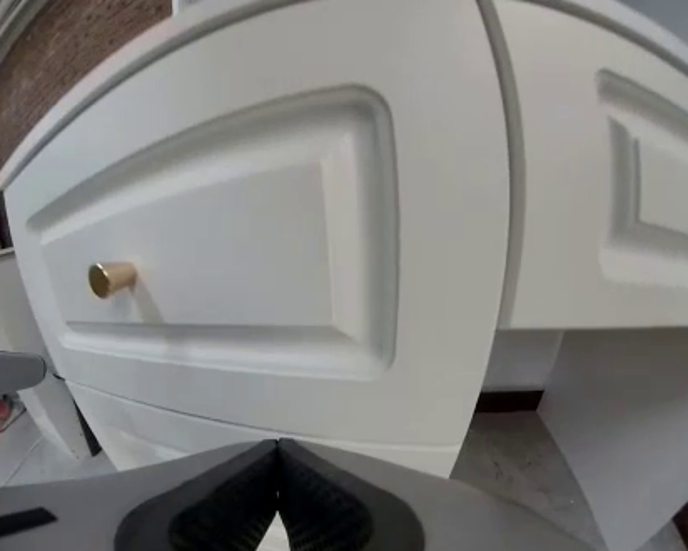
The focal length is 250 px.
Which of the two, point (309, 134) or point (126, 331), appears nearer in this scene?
point (309, 134)

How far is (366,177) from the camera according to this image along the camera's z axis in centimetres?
10.1

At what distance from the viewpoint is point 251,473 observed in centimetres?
6.9

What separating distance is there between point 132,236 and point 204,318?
0.214 ft

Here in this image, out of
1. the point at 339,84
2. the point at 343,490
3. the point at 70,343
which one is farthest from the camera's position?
the point at 70,343

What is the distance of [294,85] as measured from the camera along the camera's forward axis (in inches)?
3.65

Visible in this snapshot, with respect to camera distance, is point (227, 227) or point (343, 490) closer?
point (343, 490)

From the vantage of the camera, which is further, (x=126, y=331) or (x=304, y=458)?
(x=126, y=331)

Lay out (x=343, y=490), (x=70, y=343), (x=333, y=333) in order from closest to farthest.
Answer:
(x=343, y=490) < (x=333, y=333) < (x=70, y=343)

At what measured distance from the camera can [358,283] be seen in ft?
0.364

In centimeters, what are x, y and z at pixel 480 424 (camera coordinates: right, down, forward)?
(49.3, 48.6, 76.3)

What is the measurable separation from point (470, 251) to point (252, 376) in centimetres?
12.2

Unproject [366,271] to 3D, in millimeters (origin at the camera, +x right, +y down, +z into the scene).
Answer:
(10, -2, 109)

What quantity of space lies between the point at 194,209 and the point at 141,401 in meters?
0.162

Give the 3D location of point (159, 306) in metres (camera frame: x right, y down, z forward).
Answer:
(-0.106, 0.015, 0.120)

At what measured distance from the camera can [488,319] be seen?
108 mm

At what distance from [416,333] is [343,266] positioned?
4.4 centimetres

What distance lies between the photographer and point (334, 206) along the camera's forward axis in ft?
0.343

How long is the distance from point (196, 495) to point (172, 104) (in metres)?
0.160

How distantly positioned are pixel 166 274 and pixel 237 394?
0.082 m

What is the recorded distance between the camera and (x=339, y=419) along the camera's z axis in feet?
0.416

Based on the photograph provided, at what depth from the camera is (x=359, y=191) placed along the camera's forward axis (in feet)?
0.336

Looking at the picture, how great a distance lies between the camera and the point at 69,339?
140 millimetres
